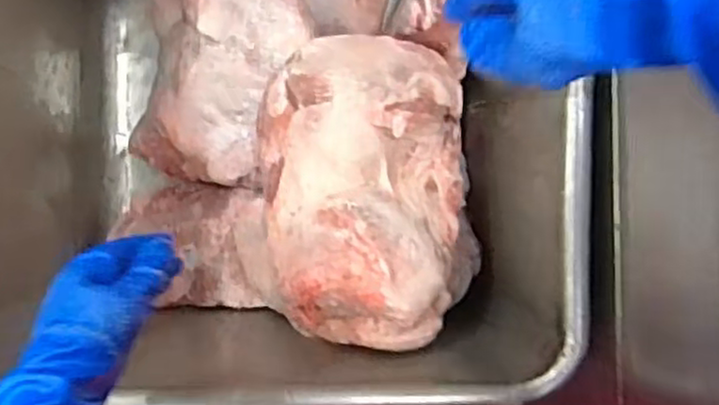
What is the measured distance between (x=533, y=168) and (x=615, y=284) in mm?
169

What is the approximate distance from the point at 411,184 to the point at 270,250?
20.2 centimetres

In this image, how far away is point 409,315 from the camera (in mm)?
782

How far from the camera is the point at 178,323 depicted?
3.455 ft

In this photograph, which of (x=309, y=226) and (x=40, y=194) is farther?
(x=40, y=194)

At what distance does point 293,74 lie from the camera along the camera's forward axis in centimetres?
88.1

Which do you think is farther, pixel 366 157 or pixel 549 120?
pixel 366 157

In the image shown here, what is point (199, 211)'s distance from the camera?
105.1 cm

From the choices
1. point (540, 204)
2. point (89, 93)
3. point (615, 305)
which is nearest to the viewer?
point (615, 305)

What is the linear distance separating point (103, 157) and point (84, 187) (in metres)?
0.07

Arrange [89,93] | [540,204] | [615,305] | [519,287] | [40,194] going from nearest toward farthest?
[615,305] < [540,204] < [519,287] < [40,194] < [89,93]

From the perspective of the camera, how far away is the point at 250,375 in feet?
3.41

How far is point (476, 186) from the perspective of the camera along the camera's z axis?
1.00 m

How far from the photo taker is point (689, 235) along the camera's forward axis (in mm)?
542

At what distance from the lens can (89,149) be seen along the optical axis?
3.619 feet

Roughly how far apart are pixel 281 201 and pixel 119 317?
39.0cm

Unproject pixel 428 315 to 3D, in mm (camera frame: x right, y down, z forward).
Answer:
(80, 129, 810)

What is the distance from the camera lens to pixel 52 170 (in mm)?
991

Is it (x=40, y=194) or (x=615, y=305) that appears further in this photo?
(x=40, y=194)

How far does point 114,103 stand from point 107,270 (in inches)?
27.00

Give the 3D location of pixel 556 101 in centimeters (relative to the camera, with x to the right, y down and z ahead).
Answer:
(19.6, -10.1, 69.7)

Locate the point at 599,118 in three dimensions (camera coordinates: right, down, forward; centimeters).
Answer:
(23.1, -8.1, 67.2)

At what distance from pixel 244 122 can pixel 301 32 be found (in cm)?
15.5
